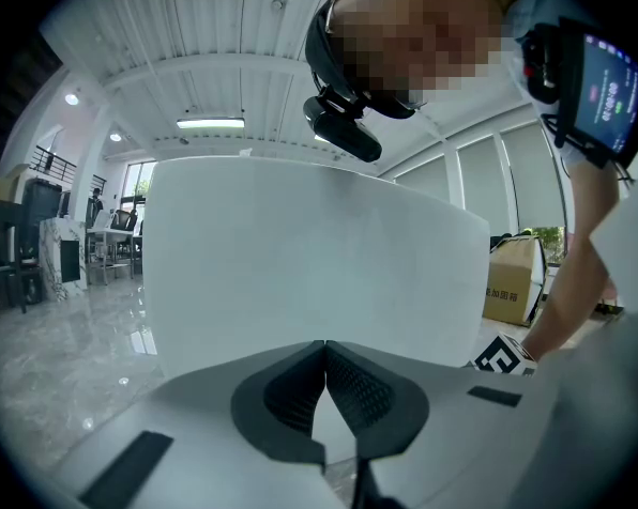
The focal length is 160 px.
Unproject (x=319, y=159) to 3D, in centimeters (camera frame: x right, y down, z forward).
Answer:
(0.5, -229.8, 360.5)

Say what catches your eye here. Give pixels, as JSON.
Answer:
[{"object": "tub", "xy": [300, 253]}]

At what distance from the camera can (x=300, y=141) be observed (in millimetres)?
3054

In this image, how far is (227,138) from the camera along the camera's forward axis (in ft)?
8.887

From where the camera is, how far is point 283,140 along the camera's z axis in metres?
2.998

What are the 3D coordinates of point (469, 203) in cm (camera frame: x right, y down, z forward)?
(261.3, -91.4, 213.6)

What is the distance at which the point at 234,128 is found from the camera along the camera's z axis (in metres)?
2.497

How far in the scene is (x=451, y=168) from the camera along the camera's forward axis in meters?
2.256

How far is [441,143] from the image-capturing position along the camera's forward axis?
7.622ft

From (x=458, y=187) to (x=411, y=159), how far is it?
1396 mm

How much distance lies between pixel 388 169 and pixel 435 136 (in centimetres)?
149.4

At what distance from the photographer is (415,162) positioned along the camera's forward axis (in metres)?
3.024

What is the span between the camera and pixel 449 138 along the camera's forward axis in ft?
7.091
